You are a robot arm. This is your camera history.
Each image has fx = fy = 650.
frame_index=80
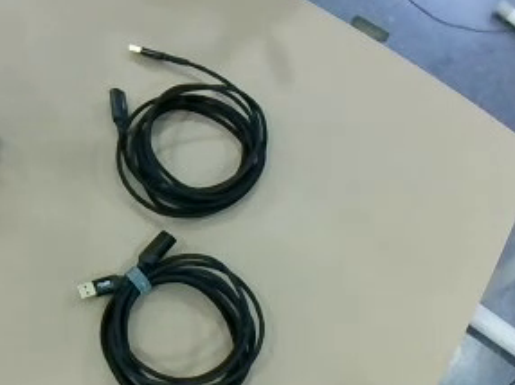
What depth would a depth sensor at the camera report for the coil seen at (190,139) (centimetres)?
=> 58.4 centimetres
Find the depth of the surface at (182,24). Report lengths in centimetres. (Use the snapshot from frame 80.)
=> 63.8 centimetres
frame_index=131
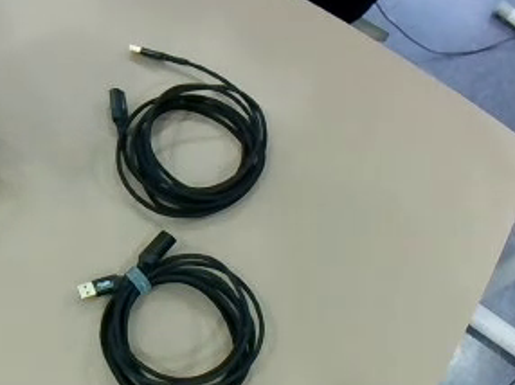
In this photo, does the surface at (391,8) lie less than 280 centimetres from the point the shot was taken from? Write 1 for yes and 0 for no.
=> 1
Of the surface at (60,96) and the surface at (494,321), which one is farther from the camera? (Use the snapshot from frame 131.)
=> The surface at (494,321)
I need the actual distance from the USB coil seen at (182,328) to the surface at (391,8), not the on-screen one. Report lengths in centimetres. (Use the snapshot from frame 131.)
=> 164.5 centimetres
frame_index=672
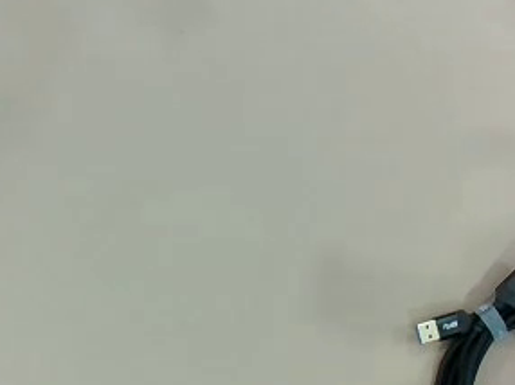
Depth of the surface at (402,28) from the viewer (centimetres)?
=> 41.1 centimetres
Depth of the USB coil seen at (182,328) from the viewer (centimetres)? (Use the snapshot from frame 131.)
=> 51.1 centimetres
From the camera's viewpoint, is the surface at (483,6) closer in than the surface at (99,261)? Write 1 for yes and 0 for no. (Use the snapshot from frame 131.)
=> 0
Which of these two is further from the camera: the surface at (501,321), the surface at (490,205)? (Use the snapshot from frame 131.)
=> The surface at (501,321)
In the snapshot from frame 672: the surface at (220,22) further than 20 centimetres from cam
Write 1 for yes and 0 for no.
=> 1
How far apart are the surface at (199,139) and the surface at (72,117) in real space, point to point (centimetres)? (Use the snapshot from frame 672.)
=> 8.0 centimetres
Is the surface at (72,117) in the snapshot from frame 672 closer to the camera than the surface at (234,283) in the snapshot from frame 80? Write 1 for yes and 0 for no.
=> 1
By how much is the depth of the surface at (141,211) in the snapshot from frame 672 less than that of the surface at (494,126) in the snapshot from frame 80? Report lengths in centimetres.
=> 26.8 centimetres
